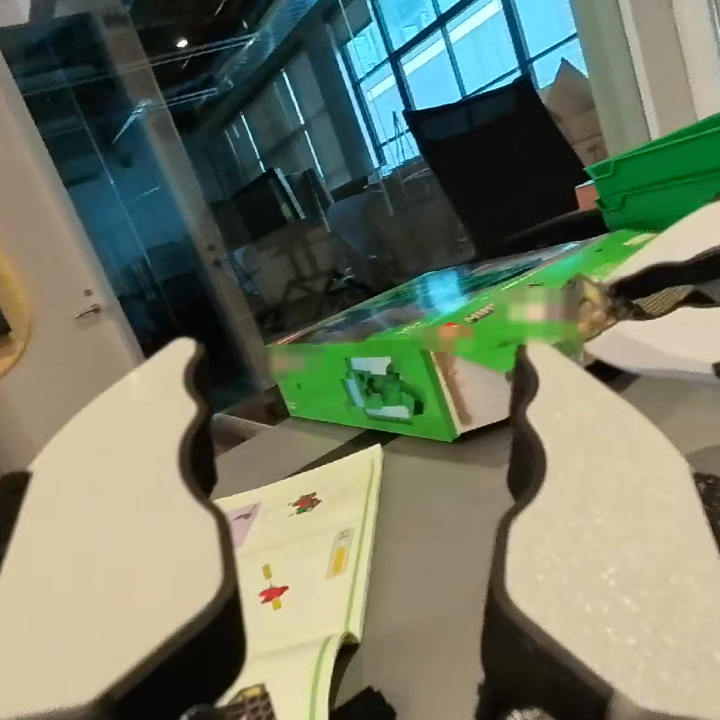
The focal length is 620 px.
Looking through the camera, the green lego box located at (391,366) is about 0.429m away.
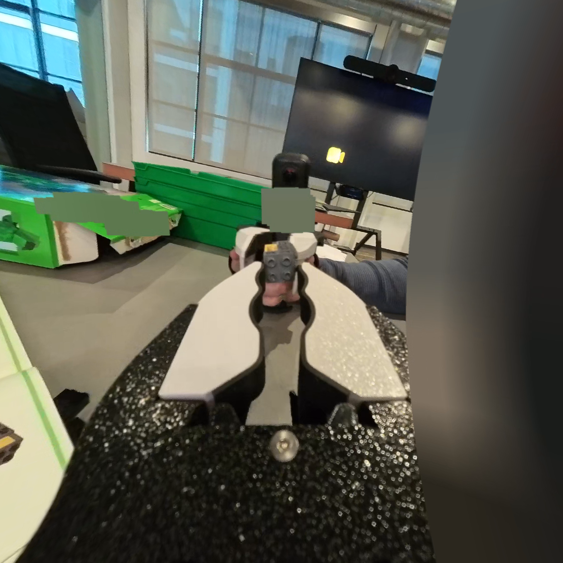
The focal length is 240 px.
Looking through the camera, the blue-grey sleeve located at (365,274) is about 0.359m away.
